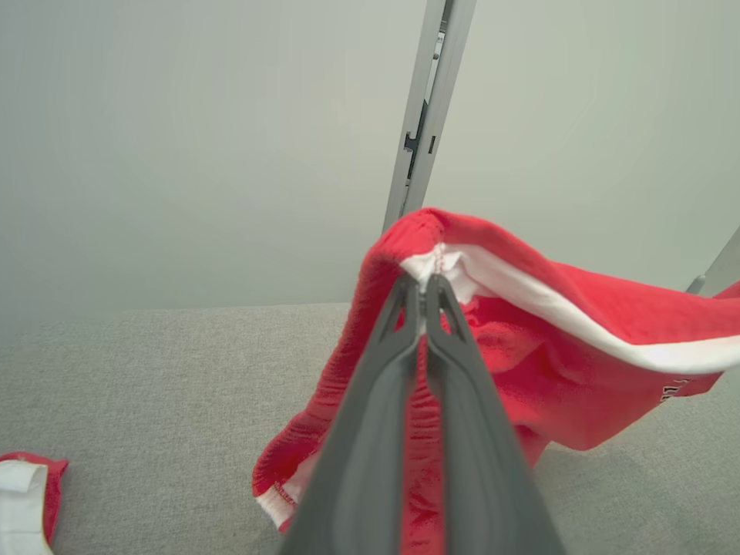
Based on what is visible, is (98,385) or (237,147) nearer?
(98,385)

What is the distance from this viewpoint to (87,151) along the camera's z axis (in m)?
0.609

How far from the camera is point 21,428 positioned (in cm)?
29.5

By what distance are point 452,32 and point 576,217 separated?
0.541 meters

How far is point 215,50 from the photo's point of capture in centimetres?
56.5

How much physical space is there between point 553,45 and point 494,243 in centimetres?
73.8

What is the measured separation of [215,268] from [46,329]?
0.396 m

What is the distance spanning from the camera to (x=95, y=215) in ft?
2.188

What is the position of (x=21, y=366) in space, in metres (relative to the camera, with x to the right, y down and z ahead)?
(-0.301, 0.077, 0.342)

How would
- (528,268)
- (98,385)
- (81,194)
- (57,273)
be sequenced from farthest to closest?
(57,273) > (81,194) > (98,385) > (528,268)

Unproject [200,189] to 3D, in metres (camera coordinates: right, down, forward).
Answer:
(-0.296, -0.155, 0.679)

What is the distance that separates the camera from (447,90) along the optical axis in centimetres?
66.1

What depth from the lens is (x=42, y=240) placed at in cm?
67.1

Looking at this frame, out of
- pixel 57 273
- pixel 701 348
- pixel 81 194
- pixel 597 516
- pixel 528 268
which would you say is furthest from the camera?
pixel 57 273

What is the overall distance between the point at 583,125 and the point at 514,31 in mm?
263

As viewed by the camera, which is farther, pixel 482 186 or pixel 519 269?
pixel 482 186

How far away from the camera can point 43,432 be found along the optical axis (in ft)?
0.968

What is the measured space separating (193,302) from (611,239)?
1037 mm

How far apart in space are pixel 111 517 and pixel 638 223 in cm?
116.3

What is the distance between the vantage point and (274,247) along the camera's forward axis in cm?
77.5

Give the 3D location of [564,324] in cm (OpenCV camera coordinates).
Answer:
(6.9, 1.7, 12.7)

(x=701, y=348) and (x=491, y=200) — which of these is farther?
(x=491, y=200)

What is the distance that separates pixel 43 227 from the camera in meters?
0.659
